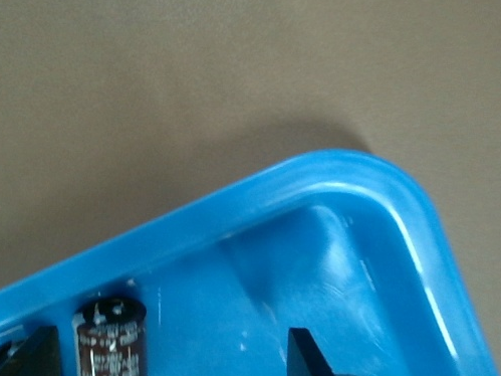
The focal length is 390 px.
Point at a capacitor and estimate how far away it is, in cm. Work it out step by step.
Pixel: (112, 374)
Edges: (77, 364), (146, 362)
Size in pixels = √((146 − 77)² + (364 − 362)²) = 69 px
Physical size ≈ 2.7 cm
Distance from the camera = focal length × physical size ÷ size in pixels = 390 × 2.7 ÷ 69 = 15.3 cm
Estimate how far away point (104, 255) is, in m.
0.136
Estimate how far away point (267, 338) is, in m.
0.170
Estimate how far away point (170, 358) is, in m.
0.178
